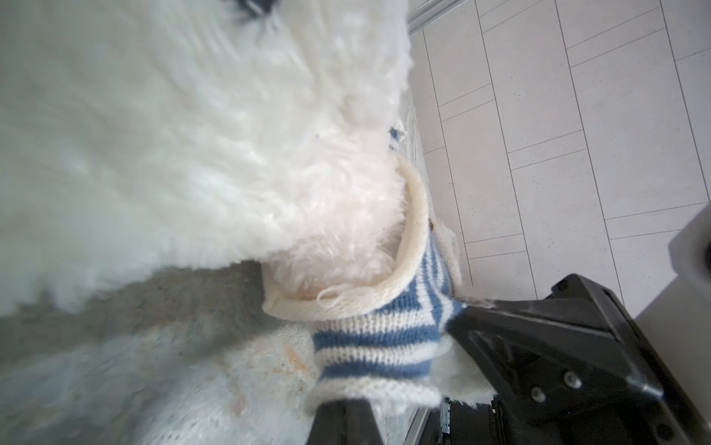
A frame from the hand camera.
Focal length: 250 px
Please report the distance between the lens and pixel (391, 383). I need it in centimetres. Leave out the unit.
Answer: 8.2
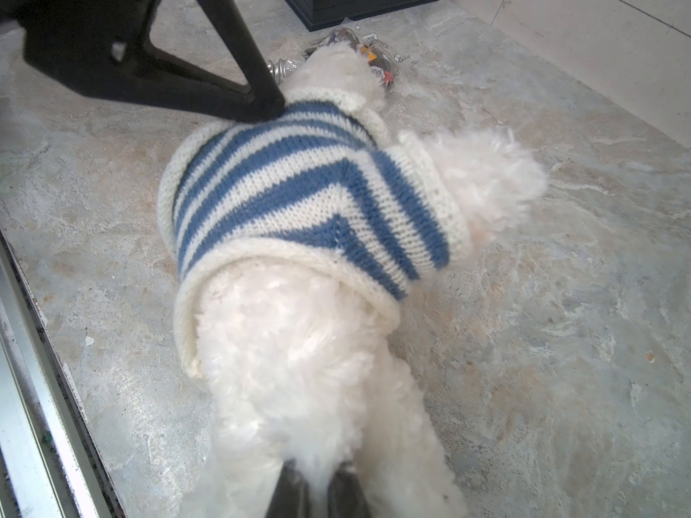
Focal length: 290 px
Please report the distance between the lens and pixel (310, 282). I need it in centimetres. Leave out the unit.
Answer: 9.4
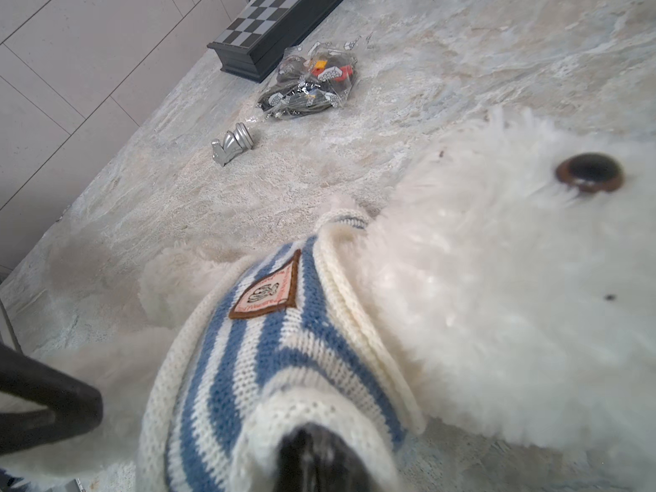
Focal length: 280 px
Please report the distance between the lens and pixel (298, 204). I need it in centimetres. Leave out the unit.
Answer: 27.9
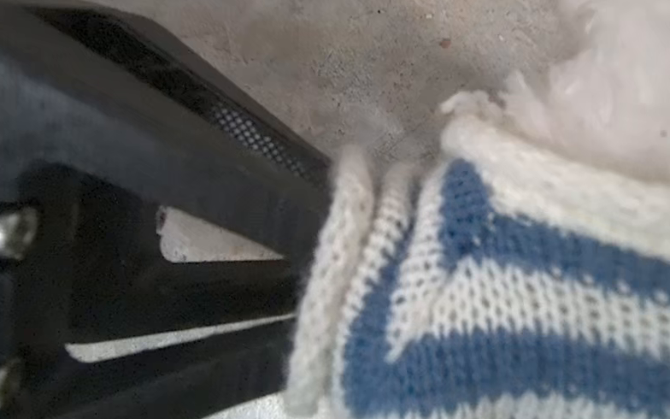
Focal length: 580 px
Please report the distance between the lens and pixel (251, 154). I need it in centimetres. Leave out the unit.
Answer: 9.0
